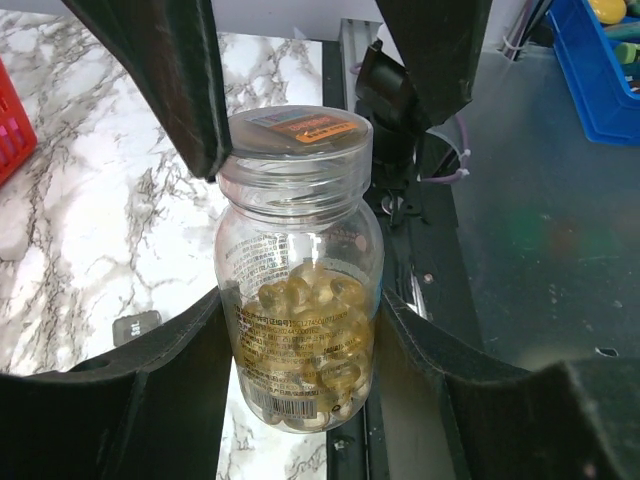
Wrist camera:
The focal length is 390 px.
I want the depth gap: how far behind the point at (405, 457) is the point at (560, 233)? 15.4 in
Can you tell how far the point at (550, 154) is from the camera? 21.9 in
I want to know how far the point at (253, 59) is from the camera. 23.4 in
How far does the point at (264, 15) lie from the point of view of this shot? 25.6 in
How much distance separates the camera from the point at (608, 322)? 16.6 in
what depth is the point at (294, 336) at 4.2 in
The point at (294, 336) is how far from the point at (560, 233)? 19.0 in
